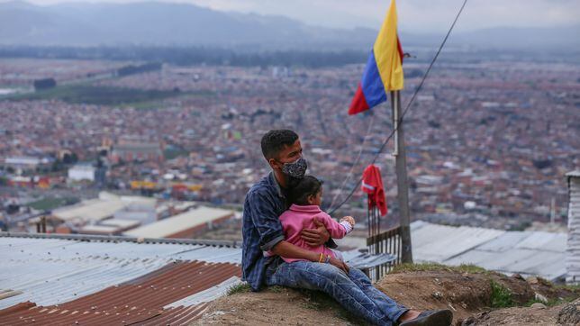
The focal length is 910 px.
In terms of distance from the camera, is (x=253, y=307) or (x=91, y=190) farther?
(x=91, y=190)

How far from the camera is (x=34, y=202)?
33969 mm

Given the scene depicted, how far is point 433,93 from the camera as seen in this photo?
69562mm

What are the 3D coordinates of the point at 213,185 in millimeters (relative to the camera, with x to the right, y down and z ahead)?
(-3133, 908, 37344)

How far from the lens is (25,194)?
36000 mm

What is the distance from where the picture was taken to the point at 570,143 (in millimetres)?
47688

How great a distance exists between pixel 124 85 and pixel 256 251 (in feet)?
244

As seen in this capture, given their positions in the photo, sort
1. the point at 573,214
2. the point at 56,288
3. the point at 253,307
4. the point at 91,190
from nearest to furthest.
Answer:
1. the point at 253,307
2. the point at 56,288
3. the point at 573,214
4. the point at 91,190

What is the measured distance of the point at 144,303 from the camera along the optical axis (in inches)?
231

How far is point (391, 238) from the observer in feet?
30.0

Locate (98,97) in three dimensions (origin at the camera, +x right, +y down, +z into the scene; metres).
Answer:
(-14.62, -4.99, 69.31)

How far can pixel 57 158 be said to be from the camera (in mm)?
44656

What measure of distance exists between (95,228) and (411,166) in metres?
20.7

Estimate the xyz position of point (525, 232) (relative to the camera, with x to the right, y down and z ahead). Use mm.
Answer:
(4008, 1188, 15438)

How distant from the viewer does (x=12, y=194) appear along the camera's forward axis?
3541 centimetres

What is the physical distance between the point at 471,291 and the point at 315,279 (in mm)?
1808

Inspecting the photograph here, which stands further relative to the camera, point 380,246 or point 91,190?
point 91,190

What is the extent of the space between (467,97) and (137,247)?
5939 centimetres

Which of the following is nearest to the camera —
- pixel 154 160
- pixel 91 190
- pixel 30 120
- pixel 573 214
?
pixel 573 214

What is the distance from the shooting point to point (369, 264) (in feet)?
24.1

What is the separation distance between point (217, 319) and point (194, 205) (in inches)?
1114

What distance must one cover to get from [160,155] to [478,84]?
35.1m

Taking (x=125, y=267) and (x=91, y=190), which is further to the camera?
(x=91, y=190)
